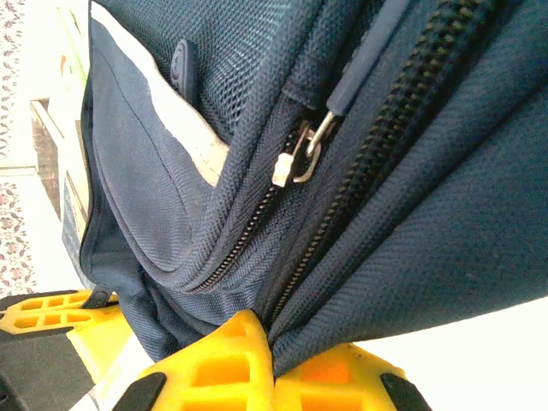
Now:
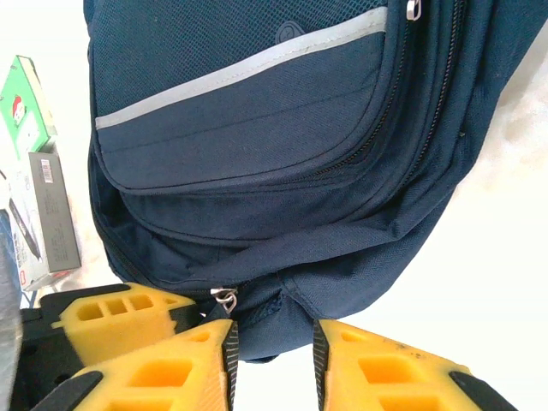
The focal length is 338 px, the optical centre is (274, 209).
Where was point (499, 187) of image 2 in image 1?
out of view
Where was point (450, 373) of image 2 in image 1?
on the gripper
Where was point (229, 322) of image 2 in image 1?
on the gripper
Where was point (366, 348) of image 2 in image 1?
on the gripper
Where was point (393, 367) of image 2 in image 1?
on the gripper
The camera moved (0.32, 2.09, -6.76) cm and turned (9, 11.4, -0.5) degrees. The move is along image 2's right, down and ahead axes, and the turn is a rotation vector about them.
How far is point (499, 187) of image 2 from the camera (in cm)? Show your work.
Same point in image 1: out of view, so can't triangulate
Depth ≈ 15.6 cm
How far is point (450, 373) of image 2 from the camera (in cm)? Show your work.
Same point in image 1: it moves with the camera, so can't triangulate
Depth ≈ 6.2 cm
